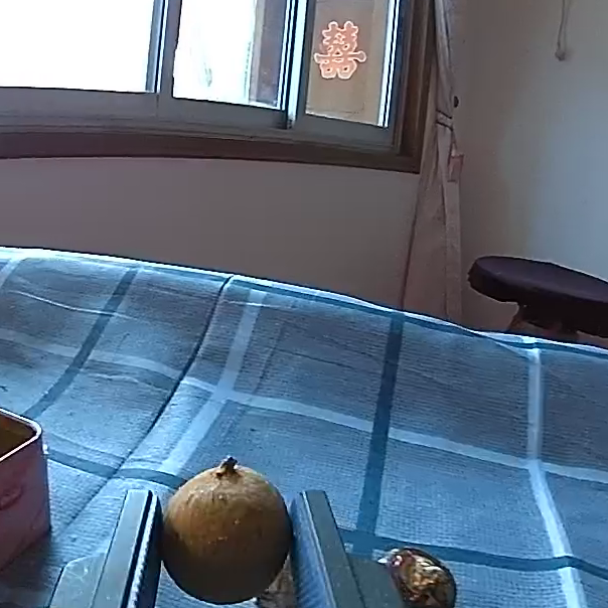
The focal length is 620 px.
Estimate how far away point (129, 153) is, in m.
1.418
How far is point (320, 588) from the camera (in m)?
0.089
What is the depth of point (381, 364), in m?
0.409
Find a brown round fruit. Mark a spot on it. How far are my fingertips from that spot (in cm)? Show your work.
Where the fingertips would meet: pixel (224, 518), depth ≈ 12.9 cm
Brown round fruit: pixel (224, 530), depth ≈ 10.9 cm
Ahead = object depth − fingertip depth = 10.9 − 12.9 = -2.0 cm
Right of the fingertips ≈ 0.0 cm
Down from the fingertips ≈ -0.3 cm
Straight-line distance = √(ahead² + right² + down²) = √((-2.0)² + 0.0² + (-0.3)²) = 2.0 cm
